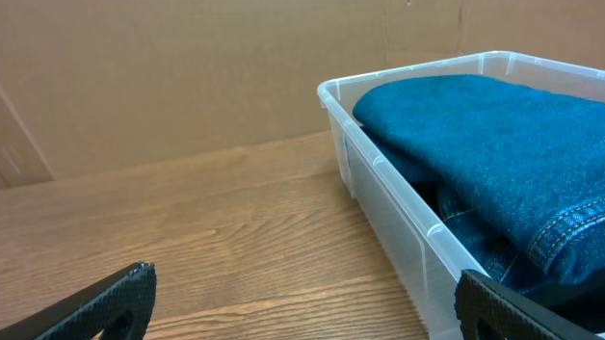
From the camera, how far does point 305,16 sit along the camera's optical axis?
0.531 metres

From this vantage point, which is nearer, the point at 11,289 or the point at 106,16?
the point at 11,289

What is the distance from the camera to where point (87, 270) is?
36.5cm

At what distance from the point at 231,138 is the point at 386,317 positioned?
44.8 centimetres

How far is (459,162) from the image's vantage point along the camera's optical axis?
0.213 m

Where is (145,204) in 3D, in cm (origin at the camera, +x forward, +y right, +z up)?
(47.6, -23.8, -5.3)

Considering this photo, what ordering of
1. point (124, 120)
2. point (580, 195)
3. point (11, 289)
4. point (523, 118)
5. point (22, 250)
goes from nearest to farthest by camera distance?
point (580, 195)
point (523, 118)
point (11, 289)
point (22, 250)
point (124, 120)

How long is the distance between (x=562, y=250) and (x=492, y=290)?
0.107 m

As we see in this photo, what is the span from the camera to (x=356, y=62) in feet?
1.892

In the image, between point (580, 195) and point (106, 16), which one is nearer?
point (580, 195)

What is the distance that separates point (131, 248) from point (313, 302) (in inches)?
9.74

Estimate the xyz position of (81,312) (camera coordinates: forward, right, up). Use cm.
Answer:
(6.6, -4.7, -3.0)

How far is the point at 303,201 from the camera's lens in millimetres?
422

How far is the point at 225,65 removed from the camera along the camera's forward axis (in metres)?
0.549

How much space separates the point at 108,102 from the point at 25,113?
0.460 ft

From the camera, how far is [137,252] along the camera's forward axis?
0.379 m

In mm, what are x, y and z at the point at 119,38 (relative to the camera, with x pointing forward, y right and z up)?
(508, -298, 215)

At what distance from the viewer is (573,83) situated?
338 millimetres

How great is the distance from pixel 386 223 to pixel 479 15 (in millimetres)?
508

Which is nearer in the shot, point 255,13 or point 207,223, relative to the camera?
point 207,223

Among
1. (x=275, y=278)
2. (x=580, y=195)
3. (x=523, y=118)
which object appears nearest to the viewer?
(x=580, y=195)

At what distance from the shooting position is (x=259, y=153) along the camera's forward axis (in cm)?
57.1

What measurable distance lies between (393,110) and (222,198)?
0.273 m
